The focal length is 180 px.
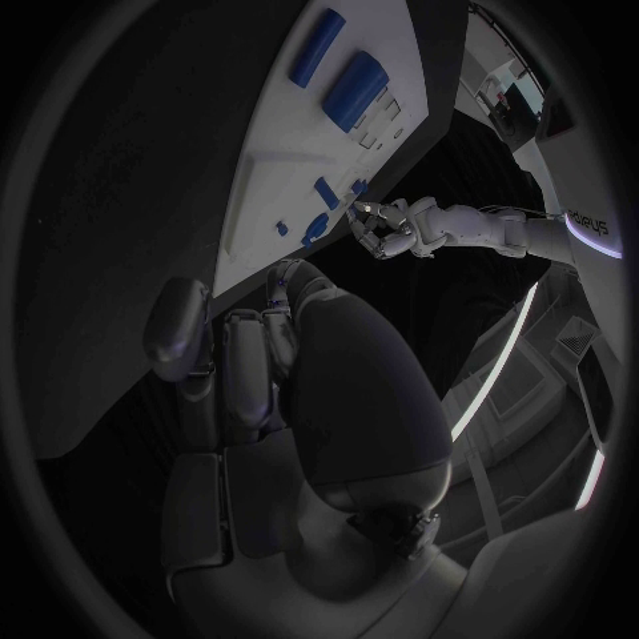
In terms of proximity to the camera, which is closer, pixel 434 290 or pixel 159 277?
pixel 159 277

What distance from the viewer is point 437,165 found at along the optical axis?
85.2cm

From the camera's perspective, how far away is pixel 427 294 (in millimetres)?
895

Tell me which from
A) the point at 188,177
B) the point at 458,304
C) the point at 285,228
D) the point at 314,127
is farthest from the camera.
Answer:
the point at 458,304

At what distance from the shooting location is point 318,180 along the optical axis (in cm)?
20.5

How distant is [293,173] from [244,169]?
5.9cm

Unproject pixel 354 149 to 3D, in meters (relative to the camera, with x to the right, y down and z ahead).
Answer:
(0.057, -0.197, 0.214)

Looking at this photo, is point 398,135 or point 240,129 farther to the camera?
point 398,135

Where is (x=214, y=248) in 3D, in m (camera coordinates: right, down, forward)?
(-0.117, -0.066, 0.183)

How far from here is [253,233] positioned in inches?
7.62

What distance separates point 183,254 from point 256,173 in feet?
0.32

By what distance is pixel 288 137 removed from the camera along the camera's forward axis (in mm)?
128

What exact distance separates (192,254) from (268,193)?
0.10m

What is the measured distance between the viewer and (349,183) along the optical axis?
300 millimetres

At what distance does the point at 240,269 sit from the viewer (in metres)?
0.26

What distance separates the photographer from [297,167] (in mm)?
157

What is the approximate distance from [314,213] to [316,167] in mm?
133

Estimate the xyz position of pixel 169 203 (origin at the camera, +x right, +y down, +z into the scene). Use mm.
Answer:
(-108, -69, 96)

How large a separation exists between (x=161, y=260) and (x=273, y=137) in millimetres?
132

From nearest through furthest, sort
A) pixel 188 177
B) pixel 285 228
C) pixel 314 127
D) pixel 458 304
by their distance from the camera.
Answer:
pixel 188 177 < pixel 314 127 < pixel 285 228 < pixel 458 304

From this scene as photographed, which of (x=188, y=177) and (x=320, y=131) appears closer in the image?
(x=188, y=177)

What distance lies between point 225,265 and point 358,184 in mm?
276

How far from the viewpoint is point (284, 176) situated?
6.07 inches
